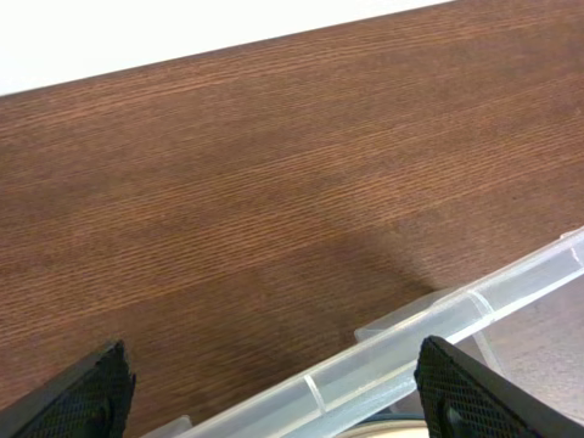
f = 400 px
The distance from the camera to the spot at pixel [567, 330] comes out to 25.2 cm.
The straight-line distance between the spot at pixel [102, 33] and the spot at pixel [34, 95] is 5.9 cm.
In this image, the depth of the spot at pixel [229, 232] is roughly 23.6 cm.
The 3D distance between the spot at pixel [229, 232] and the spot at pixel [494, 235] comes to 17.2 cm.
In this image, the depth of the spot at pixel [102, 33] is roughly 23.4 cm.
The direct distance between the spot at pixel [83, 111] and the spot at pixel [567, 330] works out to 33.4 cm.
